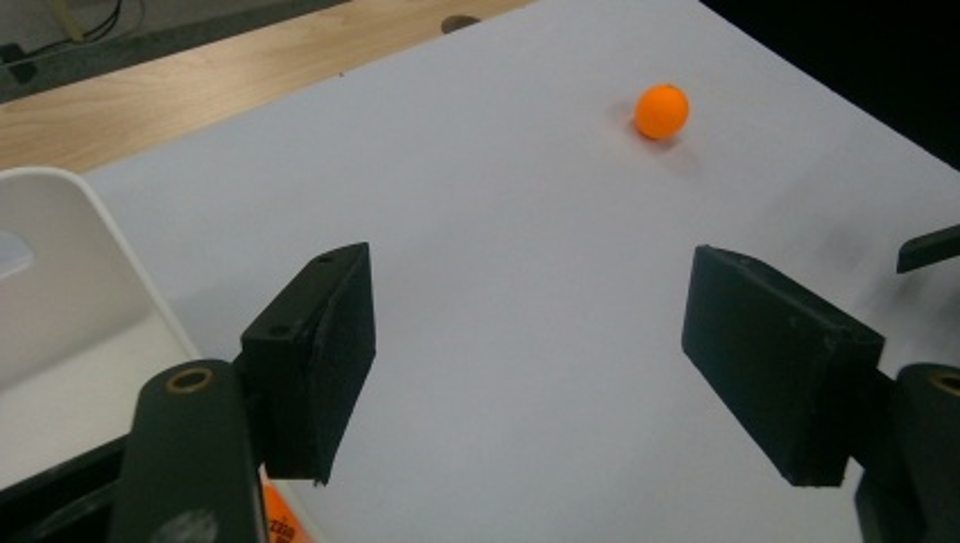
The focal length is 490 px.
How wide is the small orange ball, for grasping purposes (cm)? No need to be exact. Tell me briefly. Probably around 4 centimetres.
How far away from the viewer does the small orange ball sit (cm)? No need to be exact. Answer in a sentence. It's 37 centimetres away.
